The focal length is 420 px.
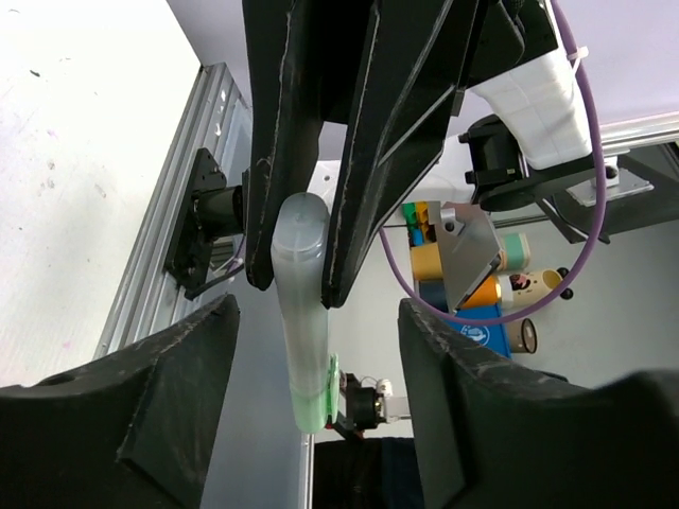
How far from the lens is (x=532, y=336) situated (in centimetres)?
234.3

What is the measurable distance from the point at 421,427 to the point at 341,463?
104.8 centimetres

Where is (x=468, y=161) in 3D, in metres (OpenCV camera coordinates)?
(0.141, -0.100, 0.428)

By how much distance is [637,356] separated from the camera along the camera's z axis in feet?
7.521

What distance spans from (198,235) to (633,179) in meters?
0.799

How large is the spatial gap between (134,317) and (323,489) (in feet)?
2.681

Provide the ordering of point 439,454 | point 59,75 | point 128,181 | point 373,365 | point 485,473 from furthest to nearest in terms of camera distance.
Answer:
point 373,365 > point 128,181 > point 59,75 > point 439,454 > point 485,473

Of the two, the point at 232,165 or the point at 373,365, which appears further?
the point at 373,365

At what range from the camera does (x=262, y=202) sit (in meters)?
0.105

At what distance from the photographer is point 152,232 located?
446 millimetres

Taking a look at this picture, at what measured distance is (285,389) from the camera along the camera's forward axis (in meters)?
0.763

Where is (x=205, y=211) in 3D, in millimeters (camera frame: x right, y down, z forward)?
(-155, -58, 511)

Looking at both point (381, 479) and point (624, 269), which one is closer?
point (381, 479)

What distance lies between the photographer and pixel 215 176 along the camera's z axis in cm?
58.9

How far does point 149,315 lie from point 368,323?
216.9cm

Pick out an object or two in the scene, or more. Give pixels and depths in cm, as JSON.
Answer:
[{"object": "highlighter", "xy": [302, 318], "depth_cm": 11.8}]

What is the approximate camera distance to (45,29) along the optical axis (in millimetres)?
345

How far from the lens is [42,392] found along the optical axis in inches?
2.45
